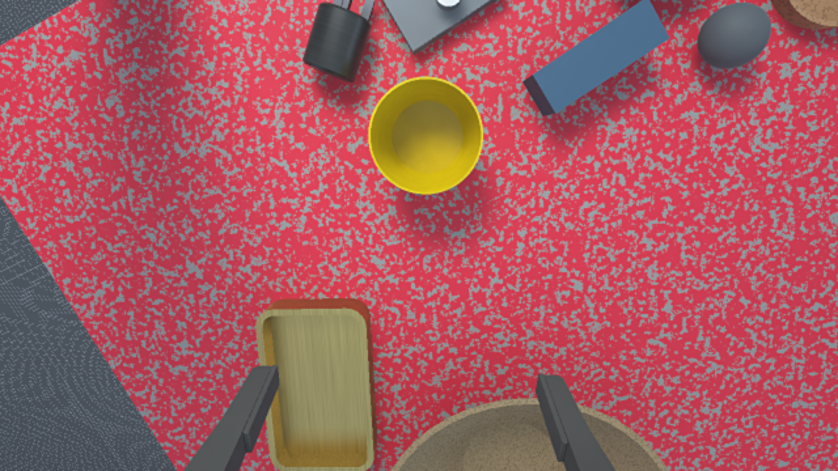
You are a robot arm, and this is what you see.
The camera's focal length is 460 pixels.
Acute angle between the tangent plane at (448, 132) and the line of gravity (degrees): 90
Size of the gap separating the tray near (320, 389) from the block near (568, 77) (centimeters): 21.3
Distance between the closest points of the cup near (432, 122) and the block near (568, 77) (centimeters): 5.0
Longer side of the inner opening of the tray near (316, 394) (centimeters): 14.2
